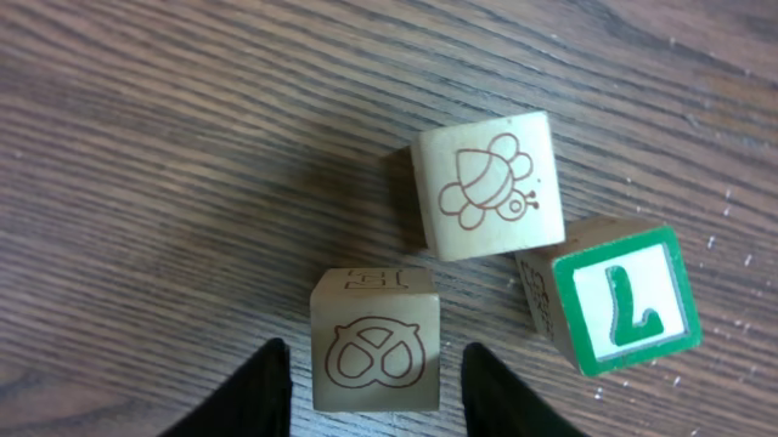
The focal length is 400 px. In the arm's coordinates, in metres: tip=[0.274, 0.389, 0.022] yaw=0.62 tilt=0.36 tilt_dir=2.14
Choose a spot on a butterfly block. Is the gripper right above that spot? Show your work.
Butterfly block: pixel (373, 304)
Spot straight below the gripper: (384, 361)
Error right in the image ≈ -0.003 m
Error up in the image ≈ 0.017 m
Image right, in the arm's axes = (cos(yaw), sin(yaw)) = (cos(0.62), sin(0.62)) = (0.814, 0.581)
Image up, in the arm's axes = (-sin(yaw), cos(yaw)) = (-0.581, 0.814)
Move = error right × image right + error up × image up = -0.003 × (0.814, 0.581) + 0.017 × (-0.581, 0.814) = (-0.012, 0.012) m
Target = tip + move = (0.274, 0.389) + (-0.012, 0.012) = (0.262, 0.401) m
Length of the move = √((-0.012)² + 0.012²) = 0.017 m
Lined up (within 0.02 m)? 0.017 < 0.02, so yes
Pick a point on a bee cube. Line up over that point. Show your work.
Bee cube: pixel (488, 186)
Spot straight below the gripper: (384, 361)
Error right in the image ≈ 0.022 m
Error up in the image ≈ 0.042 m
Image right, in the arm's axes = (cos(yaw), sin(yaw)) = (cos(0.62), sin(0.62)) = (0.814, 0.581)
Image up, in the arm's axes = (-sin(yaw), cos(yaw)) = (-0.581, 0.814)
Move = error right × image right + error up × image up = 0.022 × (0.814, 0.581) + 0.042 × (-0.581, 0.814) = (-0.006, 0.047) m
Target = tip + move = (0.274, 0.389) + (-0.006, 0.047) = (0.268, 0.436) m
Length of the move = √((-0.006)² + 0.047²) = 0.047 m
Lined up to begin with (within 0.02 m)? 0.047 ≥ 0.02, so no
